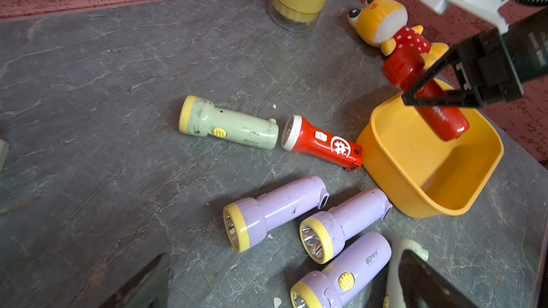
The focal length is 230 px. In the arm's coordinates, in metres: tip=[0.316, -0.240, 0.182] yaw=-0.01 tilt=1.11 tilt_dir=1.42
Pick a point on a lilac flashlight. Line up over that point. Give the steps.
Lilac flashlight: pixel (327, 289)
Where the gripper would land: (239, 289)
Error right in the picture ≈ 0.076 m
Error up in the picture ≈ -0.002 m
Picture right, in the arm's axes = (cos(yaw), sin(yaw)) = (cos(-0.01), sin(-0.01)) = (1.000, -0.010)
Picture up, in the arm's axes = (-sin(yaw), cos(yaw)) = (0.010, 1.000)
Move = error right · picture right + error up · picture up = 0.076 · (1.000, -0.010) + (-0.002) · (0.010, 1.000) = (0.076, -0.003) m
Goal = tip + move = (0.316, -0.240) + (0.076, -0.003) = (0.392, -0.243) m
Length of the move = √(0.076² + (-0.003)²) = 0.076 m
Lined up before moving (within 0.02 m)? 0.076 ≥ 0.02, so no
